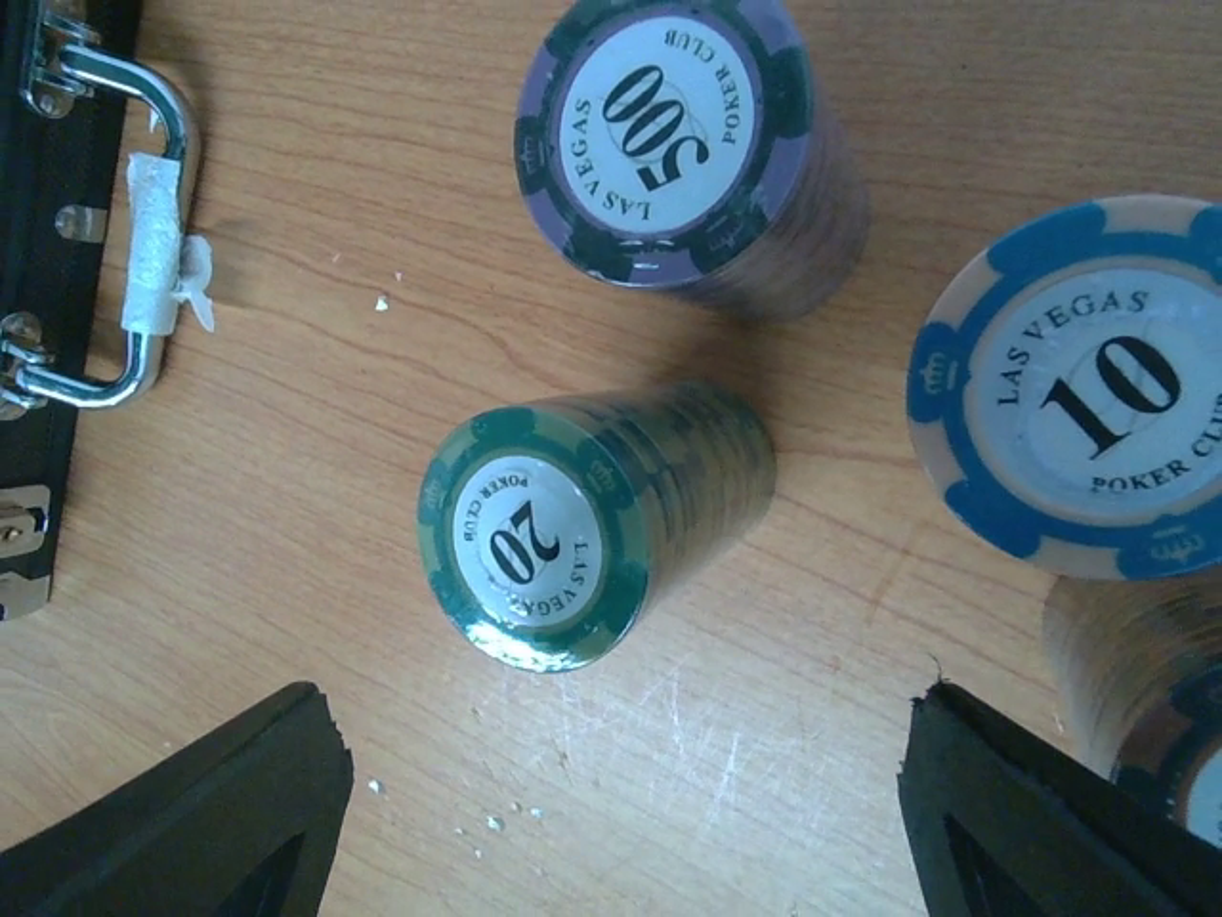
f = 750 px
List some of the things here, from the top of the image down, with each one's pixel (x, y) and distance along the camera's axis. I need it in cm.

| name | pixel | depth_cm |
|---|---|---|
| purple poker chip stack | [694, 151] | 9.2 |
| black case | [46, 165] | 21.9 |
| blue poker chip stack | [1064, 394] | 7.9 |
| green poker chip stack | [547, 530] | 10.8 |

